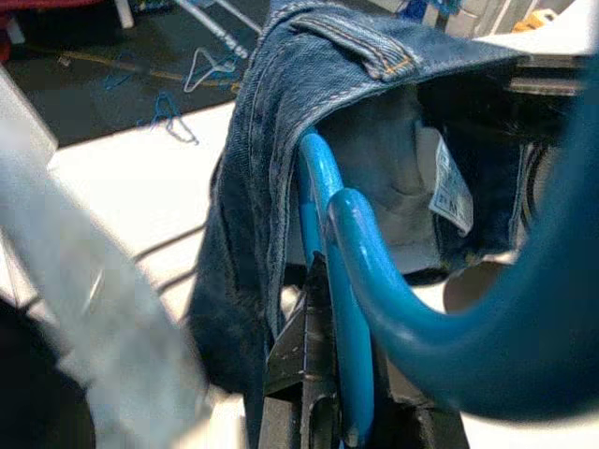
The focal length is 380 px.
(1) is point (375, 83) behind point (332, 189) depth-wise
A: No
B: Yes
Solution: B
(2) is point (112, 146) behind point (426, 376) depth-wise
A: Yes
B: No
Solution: A
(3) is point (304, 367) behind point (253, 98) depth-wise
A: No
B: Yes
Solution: A
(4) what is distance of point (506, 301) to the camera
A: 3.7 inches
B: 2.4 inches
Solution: B
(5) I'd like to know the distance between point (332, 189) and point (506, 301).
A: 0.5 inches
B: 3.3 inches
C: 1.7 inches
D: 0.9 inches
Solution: C
